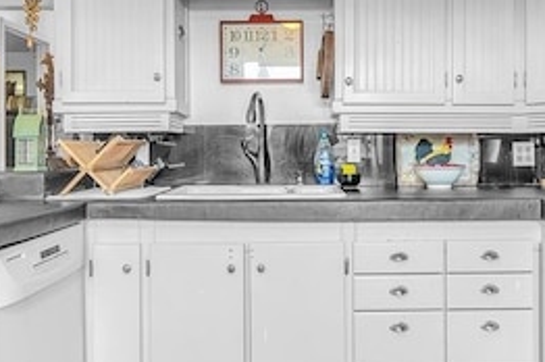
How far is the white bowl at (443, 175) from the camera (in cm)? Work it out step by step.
Edges: (416, 172), (464, 170)
Actual span ~ 22.2 cm
Span in pixels = sqrt((464 - 416)**2 + (172 - 170)**2) = 48 px
Focal length ~ 620 px
Distance = focal length * actual span / span in pixels = 620 * 22.2 / 48 = 286.8 cm
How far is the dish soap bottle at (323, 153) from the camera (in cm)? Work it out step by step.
Edges: (322, 129), (325, 185)
Actual span ~ 28.1 cm
Span in pixels = sqrt((325 - 322)**2 + (185 - 129)**2) = 56 px
Distance = focal length * actual span / span in pixels = 620 * 28.1 / 56 = 311.1 cm
